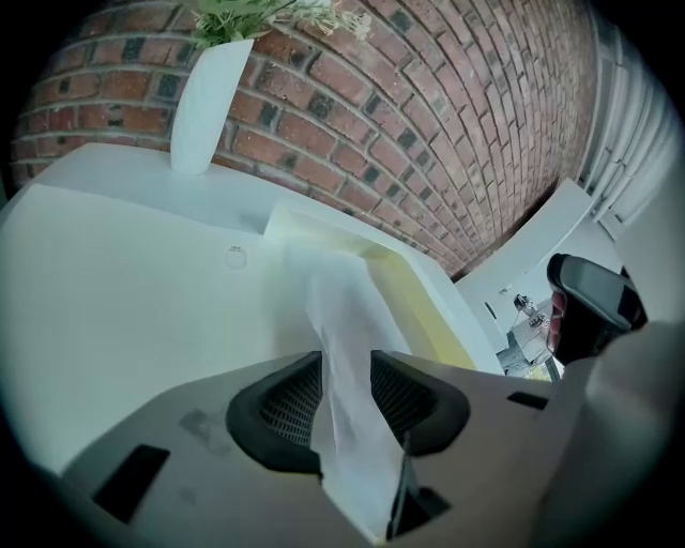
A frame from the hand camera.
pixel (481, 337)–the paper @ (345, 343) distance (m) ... 0.613
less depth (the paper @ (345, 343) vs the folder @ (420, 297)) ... paper
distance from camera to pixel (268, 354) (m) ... 0.104
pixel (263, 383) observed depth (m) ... 0.064
